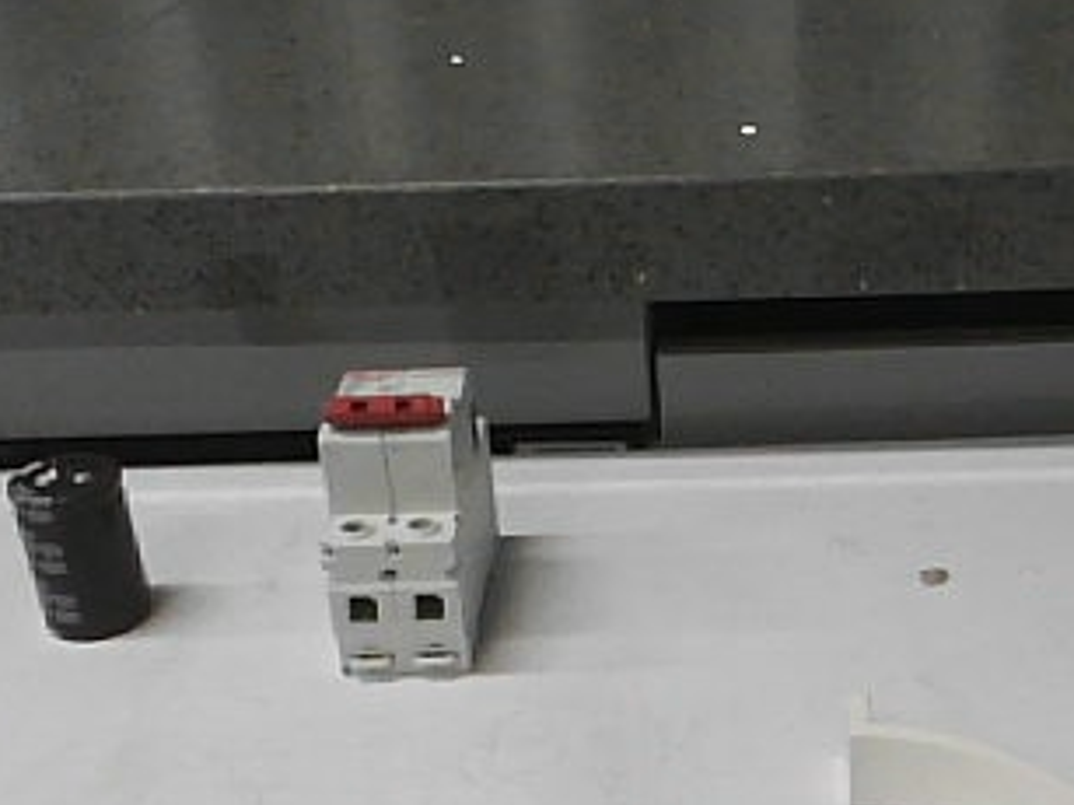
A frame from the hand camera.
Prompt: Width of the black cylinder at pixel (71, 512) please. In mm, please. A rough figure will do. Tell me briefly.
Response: Looks like 29 millimetres.

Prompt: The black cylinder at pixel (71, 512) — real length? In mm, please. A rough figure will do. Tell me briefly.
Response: About 52 millimetres, I think.

